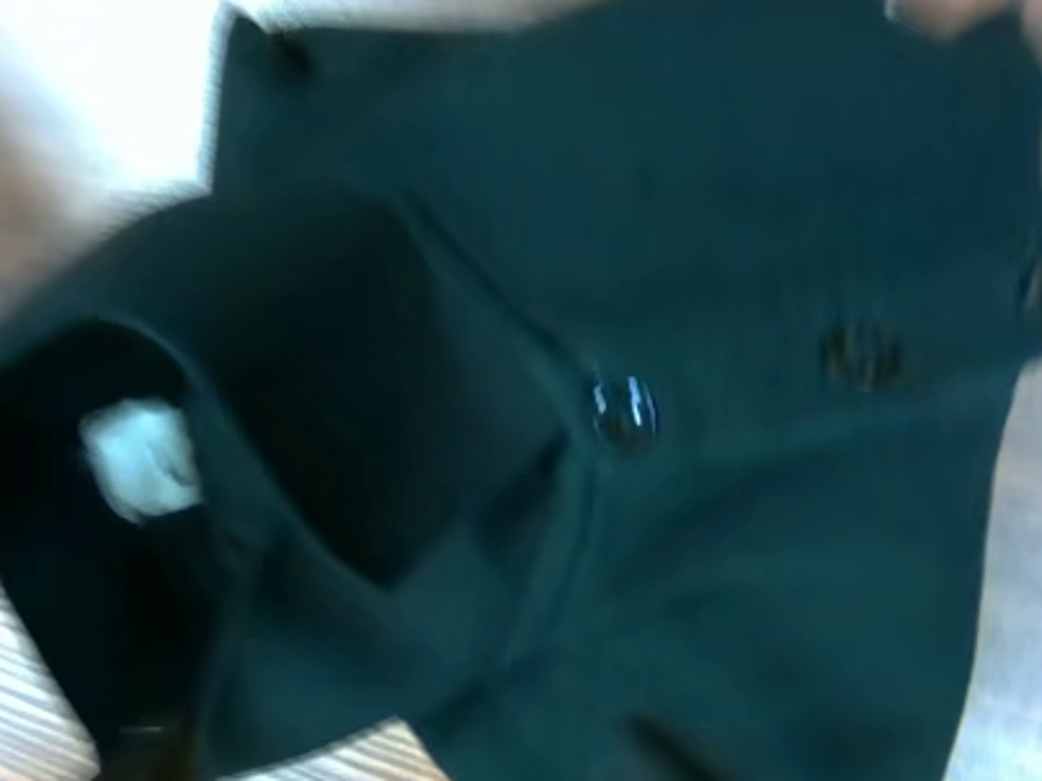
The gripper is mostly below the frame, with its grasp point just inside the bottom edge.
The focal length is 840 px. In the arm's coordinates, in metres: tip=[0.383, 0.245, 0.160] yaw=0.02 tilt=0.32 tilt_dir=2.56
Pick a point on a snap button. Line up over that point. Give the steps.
Snap button: at (625, 405)
Going straight down, the gripper lands at: (553, 457)
Error right in the picture ≈ 0.017 m
Error up in the picture ≈ 0.015 m
Picture right, in the arm's axes = (cos(yaw), sin(yaw)) = (cos(0.02), sin(0.02)) = (1.000, 0.020)
Picture up, in the arm's axes = (-sin(yaw), cos(yaw)) = (-0.020, 1.000)
Move = error right × picture right + error up × picture up = 0.017 × (1.000, 0.020) + 0.015 × (-0.020, 1.000) = (0.017, 0.015) m
Target = tip + move = (0.383, 0.245) + (0.017, 0.015) = (0.400, 0.260) m
Distance to move = √(0.017² + 0.015²) = 0.023 m
Lined up before the move (within 0.02 m)? 0.023 ≥ 0.02, so no
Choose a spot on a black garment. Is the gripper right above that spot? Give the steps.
Black garment: at (586, 318)
Going straight down, the gripper lands at: (553, 457)
Error right in the picture ≈ 0.007 m
Error up in the picture ≈ 0.035 m
Picture right, in the arm's axes = (cos(yaw), sin(yaw)) = (cos(0.02), sin(0.02)) = (1.000, 0.020)
Picture up, in the arm's axes = (-sin(yaw), cos(yaw)) = (-0.020, 1.000)
Move = error right × picture right + error up × picture up = 0.007 × (1.000, 0.020) + 0.035 × (-0.020, 1.000) = (0.006, 0.035) m
Target = tip + move = (0.383, 0.245) + (0.006, 0.035) = (0.389, 0.280) m
Distance to move = √(0.006² + 0.035²) = 0.036 m
Lined up (within 0.02 m)? 0.036 ≥ 0.02, so no
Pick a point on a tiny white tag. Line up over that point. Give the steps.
Tiny white tag: at (137, 444)
Going straight down, the gripper lands at: (553, 457)
Error right in the picture ≈ -0.131 m
Error up in the picture ≈ -0.010 m
Picture right, in the arm's axes = (cos(yaw), sin(yaw)) = (cos(0.02), sin(0.02)) = (1.000, 0.020)
Picture up, in the arm's axes = (-sin(yaw), cos(yaw)) = (-0.020, 1.000)
Move = error right × picture right + error up × picture up = -0.131 × (1.000, 0.020) + (-0.010) × (-0.020, 1.000) = (-0.131, -0.013) m
Target = tip + move = (0.383, 0.245) + (-0.131, -0.013) = (0.252, 0.232) m
Distance to move = √((-0.131)² + (-0.013)²) = 0.132 m
Lined up before the move (within 0.02 m)? 0.132 ≥ 0.02, so no
